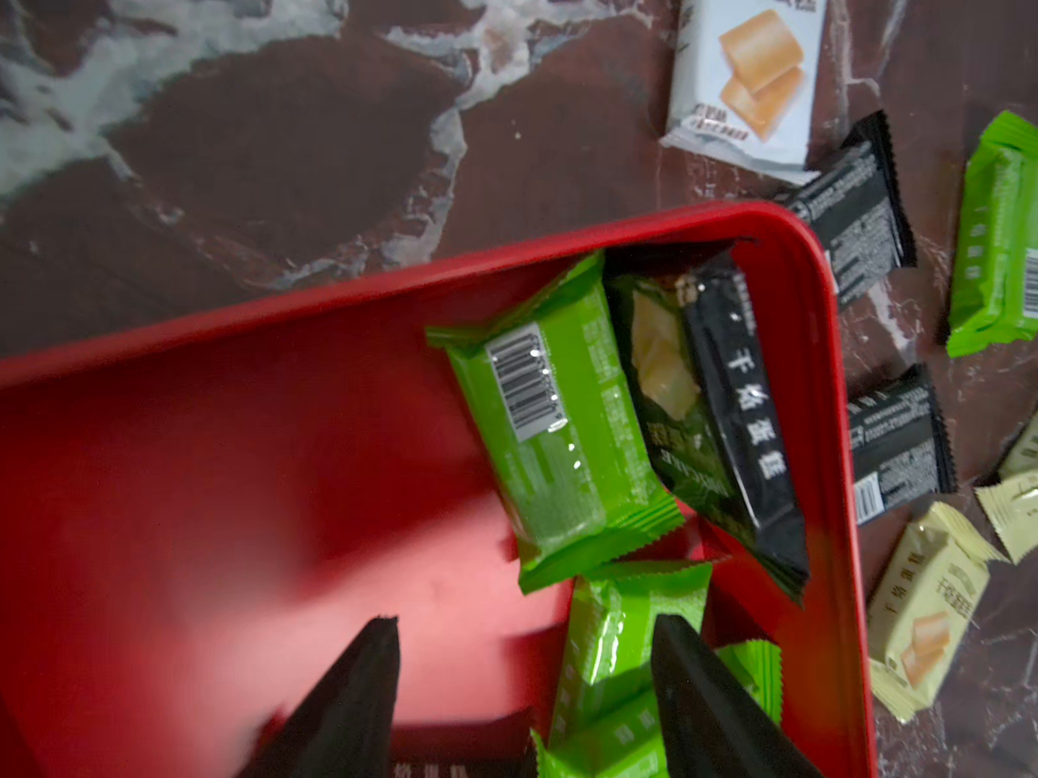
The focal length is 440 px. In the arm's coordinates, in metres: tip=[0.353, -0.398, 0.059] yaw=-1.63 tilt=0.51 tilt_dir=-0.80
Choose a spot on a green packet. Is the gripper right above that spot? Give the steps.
Green packet: at (536, 365)
Where the gripper would land: (479, 555)
Gap right in the image ≈ 0.011 m
Gap up in the image ≈ 0.054 m
Image right, in the arm's axes = (cos(yaw), sin(yaw)) = (cos(-1.63), sin(-1.63)) = (-0.059, -0.998)
Image up, in the arm's axes = (-sin(yaw), cos(yaw)) = (0.998, -0.059)
Move = gap right × image right + gap up × image up = 0.011 × (-0.059, -0.998) + 0.054 × (0.998, -0.059) = (0.053, -0.014) m
Target = tip + move = (0.353, -0.398) + (0.053, -0.014) = (0.406, -0.412) m
Length of the move = √(0.053² + (-0.014)²) = 0.055 m
Lined up (within 0.02 m)? 0.055 ≥ 0.02, so no
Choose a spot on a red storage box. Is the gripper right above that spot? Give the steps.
Red storage box: at (194, 490)
Where the gripper would land: (479, 555)
Gap right in the image ≈ -0.070 m
Gap up in the image ≈ 0.026 m
Image right, in the arm's axes = (cos(yaw), sin(yaw)) = (cos(-1.63), sin(-1.63)) = (-0.059, -0.998)
Image up, in the arm's axes = (-sin(yaw), cos(yaw)) = (0.998, -0.059)
Move = gap right × image right + gap up × image up = -0.070 × (-0.059, -0.998) + 0.026 × (0.998, -0.059) = (0.030, 0.068) m
Target = tip + move = (0.353, -0.398) + (0.030, 0.068) = (0.383, -0.330) m
Length of the move = √(0.030² + 0.068²) = 0.074 m
Lined up (within 0.02 m)? 0.074 ≥ 0.02, so no
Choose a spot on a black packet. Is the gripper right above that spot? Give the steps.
Black packet: at (899, 436)
Where the gripper would land: (479, 555)
Gap right in the image ≈ 0.161 m
Gap up in the image ≈ 0.026 m
Image right, in the arm's axes = (cos(yaw), sin(yaw)) = (cos(-1.63), sin(-1.63)) = (-0.059, -0.998)
Image up, in the arm's axes = (-sin(yaw), cos(yaw)) = (0.998, -0.059)
Move = gap right × image right + gap up × image up = 0.161 × (-0.059, -0.998) + 0.026 × (0.998, -0.059) = (0.016, -0.162) m
Target = tip + move = (0.353, -0.398) + (0.016, -0.162) = (0.369, -0.560) m
Length of the move = √(0.016² + (-0.162)²) = 0.163 m
Lined up (within 0.02 m)? 0.163 ≥ 0.02, so no
